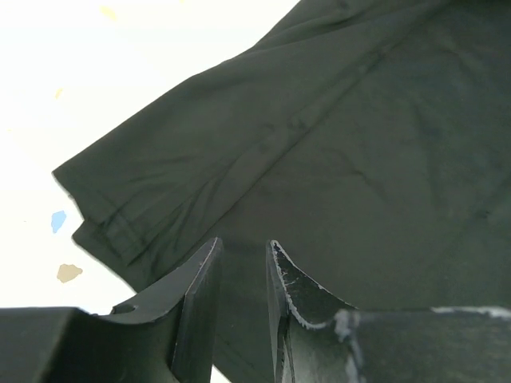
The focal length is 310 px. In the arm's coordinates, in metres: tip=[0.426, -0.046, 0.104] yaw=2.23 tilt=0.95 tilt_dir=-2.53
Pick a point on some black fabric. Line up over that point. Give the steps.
Black fabric: at (348, 141)
Where the gripper would land: (239, 238)
Offset right in the picture ≈ 0.088 m
Offset up in the picture ≈ 0.079 m
Picture right, in the arm's axes = (cos(yaw), sin(yaw)) = (cos(2.23), sin(2.23)) = (-0.612, 0.790)
Picture up, in the arm's axes = (-sin(yaw), cos(yaw)) = (-0.790, -0.612)
Move = offset right * picture right + offset up * picture up = 0.088 * (-0.612, 0.790) + 0.079 * (-0.790, -0.612) = (-0.116, 0.021) m
Goal = tip + move = (0.426, -0.046) + (-0.116, 0.021) = (0.310, -0.025) m
Distance to move = sqrt((-0.116)^2 + 0.021^2) = 0.118 m
Lined up before the move (within 0.02 m)? 0.118 >= 0.02, so no
